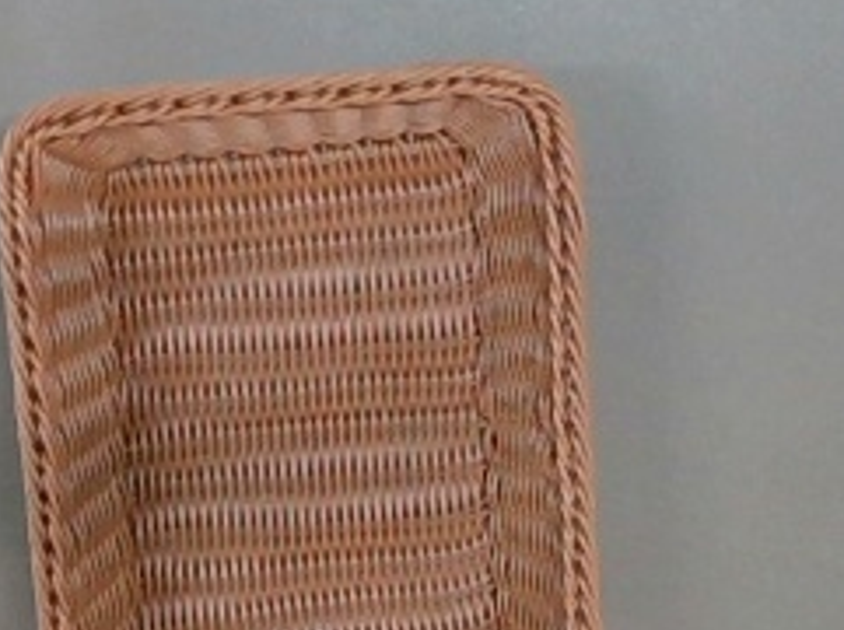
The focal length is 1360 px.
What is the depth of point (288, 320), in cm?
63.3
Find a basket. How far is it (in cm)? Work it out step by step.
Position in the image: (299, 292)
Endpoints: (26, 481), (588, 439)
Size in the image = sqrt((588 - 26)**2 + (481 - 439)**2) = 564 px
Actual size ~ 24.0 cm
Depth = focal length * actual size / size in the image = 1360 * 24.0 / 564 = 57.9 cm
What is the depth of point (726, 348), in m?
0.633
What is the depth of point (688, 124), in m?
0.621
